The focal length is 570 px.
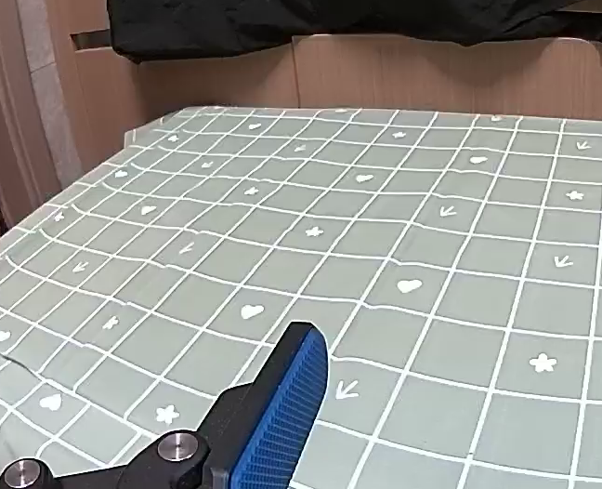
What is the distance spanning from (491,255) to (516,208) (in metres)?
0.07

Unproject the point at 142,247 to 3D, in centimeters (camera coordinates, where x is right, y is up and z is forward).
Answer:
(-13.8, -0.5, 48.1)

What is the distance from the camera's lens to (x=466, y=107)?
2.019 feet

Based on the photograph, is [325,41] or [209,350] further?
[325,41]

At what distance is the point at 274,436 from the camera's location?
9.4 centimetres

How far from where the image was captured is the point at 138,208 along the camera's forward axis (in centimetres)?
54.6

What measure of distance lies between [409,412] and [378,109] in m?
0.45

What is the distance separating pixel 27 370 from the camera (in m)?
0.36

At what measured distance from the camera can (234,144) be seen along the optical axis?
2.118 ft

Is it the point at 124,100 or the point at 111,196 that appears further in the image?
the point at 124,100

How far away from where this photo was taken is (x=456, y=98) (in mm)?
616

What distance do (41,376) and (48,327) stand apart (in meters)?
0.05

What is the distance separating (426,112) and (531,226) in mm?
267

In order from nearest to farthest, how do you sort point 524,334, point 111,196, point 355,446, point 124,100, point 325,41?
1. point 355,446
2. point 524,334
3. point 111,196
4. point 325,41
5. point 124,100

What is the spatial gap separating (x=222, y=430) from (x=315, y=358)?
3.2 centimetres

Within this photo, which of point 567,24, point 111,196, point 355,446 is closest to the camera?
point 355,446

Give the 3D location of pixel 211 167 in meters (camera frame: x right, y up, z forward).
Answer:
(-0.097, 0.078, 0.602)

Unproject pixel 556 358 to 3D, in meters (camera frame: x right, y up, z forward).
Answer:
(0.139, -0.067, 0.293)

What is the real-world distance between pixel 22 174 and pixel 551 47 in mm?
852

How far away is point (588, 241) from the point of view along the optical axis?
0.37 metres

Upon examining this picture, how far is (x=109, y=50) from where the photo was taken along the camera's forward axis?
846 mm

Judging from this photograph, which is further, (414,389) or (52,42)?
(52,42)

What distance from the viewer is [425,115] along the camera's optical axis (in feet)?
2.04
